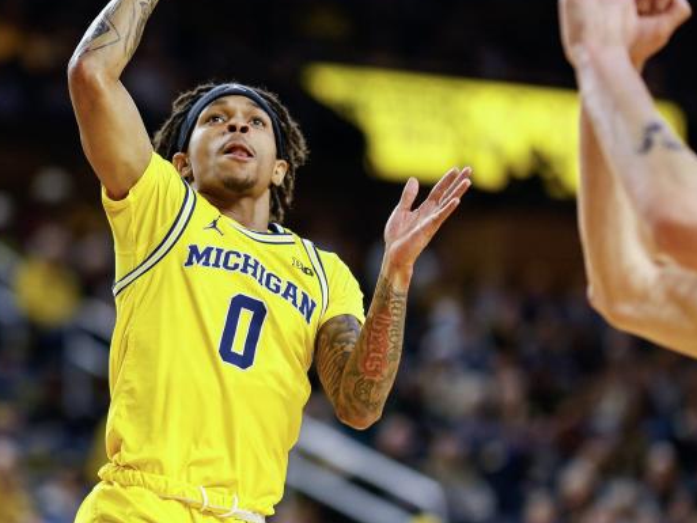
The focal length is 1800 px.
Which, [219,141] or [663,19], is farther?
[219,141]

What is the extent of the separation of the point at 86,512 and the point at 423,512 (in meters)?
10.3

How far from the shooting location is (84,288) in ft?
58.1

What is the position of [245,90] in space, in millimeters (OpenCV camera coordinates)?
(-333, -552, 5788)

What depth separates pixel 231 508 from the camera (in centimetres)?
516

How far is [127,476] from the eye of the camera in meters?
5.15

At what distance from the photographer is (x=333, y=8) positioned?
73.5ft

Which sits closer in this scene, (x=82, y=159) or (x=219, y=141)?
(x=219, y=141)

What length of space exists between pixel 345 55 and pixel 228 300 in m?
16.3

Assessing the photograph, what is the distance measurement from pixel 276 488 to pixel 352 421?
0.35 metres

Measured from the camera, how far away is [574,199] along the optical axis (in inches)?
902

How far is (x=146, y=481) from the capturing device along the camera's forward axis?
511 cm

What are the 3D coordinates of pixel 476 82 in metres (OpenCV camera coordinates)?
(1.58, -2.21, 22.18)

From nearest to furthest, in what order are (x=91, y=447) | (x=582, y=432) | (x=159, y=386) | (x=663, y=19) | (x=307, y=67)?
(x=663, y=19) → (x=159, y=386) → (x=91, y=447) → (x=582, y=432) → (x=307, y=67)

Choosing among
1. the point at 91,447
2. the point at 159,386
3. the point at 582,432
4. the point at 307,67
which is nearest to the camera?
the point at 159,386

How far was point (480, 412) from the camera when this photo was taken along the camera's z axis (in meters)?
17.6

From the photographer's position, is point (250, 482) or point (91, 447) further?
point (91, 447)

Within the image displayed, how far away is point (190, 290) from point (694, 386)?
581 inches

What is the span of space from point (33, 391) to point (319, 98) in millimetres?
6679

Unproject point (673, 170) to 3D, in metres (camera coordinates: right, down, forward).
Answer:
(0.52, -0.15, 2.90)

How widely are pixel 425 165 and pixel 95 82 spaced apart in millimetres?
17143

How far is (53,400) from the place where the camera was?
15.6 meters

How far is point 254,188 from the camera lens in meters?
5.62
